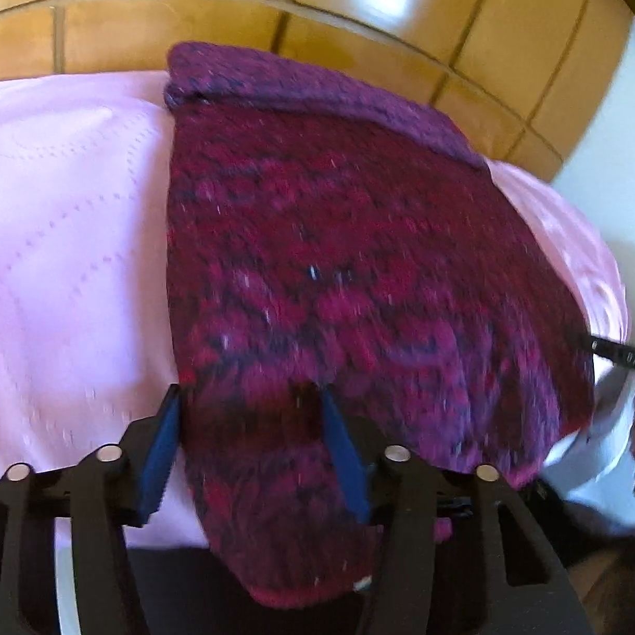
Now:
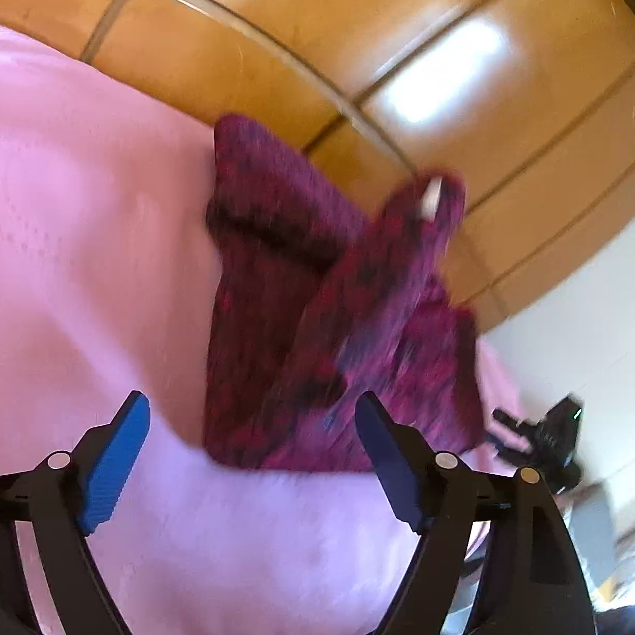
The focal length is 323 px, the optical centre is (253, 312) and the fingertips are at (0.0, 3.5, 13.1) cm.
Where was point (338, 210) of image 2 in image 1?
[289, 68]
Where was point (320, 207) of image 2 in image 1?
[269, 70]
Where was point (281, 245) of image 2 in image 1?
[246, 100]
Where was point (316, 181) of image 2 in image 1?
[262, 57]
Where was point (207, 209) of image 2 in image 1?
[164, 96]
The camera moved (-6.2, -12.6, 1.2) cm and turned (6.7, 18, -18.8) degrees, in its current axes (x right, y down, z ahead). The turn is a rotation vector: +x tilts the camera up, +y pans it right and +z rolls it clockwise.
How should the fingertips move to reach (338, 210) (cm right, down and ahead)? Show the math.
Same point in image 1: (289, 68)
Lens distortion: too large to triangulate
Depth by eye ≈ 31.4 cm
Right of the camera ≈ 8.8 cm
Down from the camera ≈ -10.6 cm
From the fingertips = (right, down, depth) - fingertips = (8.8, -10.6, 31.4) - (0.0, 3.5, 13.1) = (8.8, -14.1, 18.3) cm
Is that point where the fingertips would close? no
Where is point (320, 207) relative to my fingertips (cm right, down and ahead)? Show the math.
Same point in image 1: (269, 70)
Lens distortion: too large to triangulate
Depth by eye ≈ 28.6 cm
Right of the camera ≈ 6.3 cm
Down from the camera ≈ -9.8 cm
From the fingertips = (right, down, depth) - fingertips = (6.3, -9.8, 28.6) - (0.0, 3.5, 13.1) = (6.3, -13.3, 15.5) cm
Is that point where the fingertips would close? no
